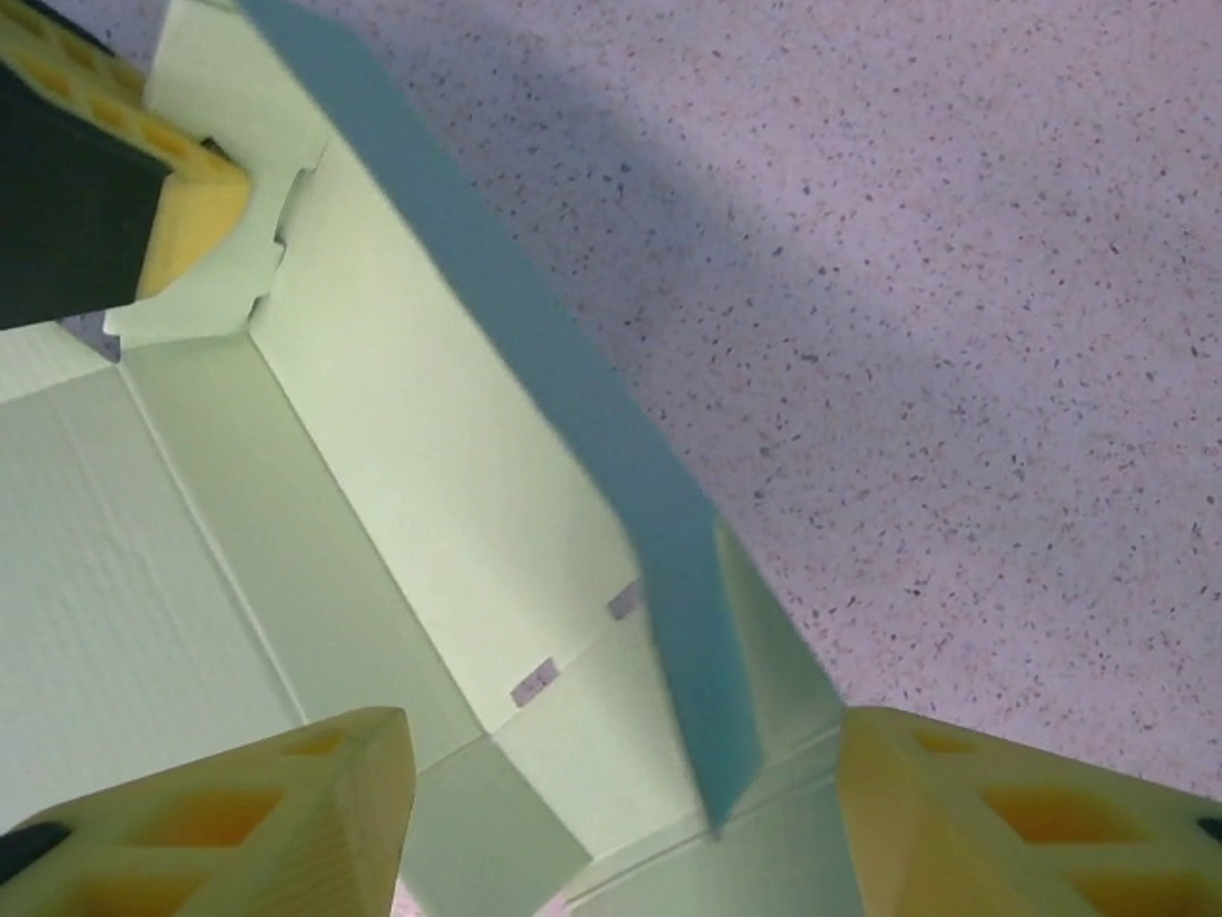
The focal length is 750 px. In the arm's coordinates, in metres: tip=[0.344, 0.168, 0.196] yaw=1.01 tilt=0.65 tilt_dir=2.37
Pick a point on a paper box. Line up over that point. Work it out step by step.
Paper box: pixel (358, 478)
Where the gripper would land: (570, 679)
Offset right in the image: about -0.057 m
Offset up in the image: about 0.053 m
Image right, in the arm's axes = (cos(yaw), sin(yaw)) = (cos(1.01), sin(1.01)) = (0.532, 0.847)
Image up, in the arm's axes = (-sin(yaw), cos(yaw)) = (-0.847, 0.532)
Move = offset right * image right + offset up * image up = -0.057 * (0.532, 0.847) + 0.053 * (-0.847, 0.532) = (-0.075, -0.020) m
Target = tip + move = (0.344, 0.168) + (-0.075, -0.020) = (0.269, 0.148) m
Distance to move = sqrt((-0.075)^2 + (-0.020)^2) = 0.078 m
Lined up before moving (within 0.02 m)? 0.078 >= 0.02, so no
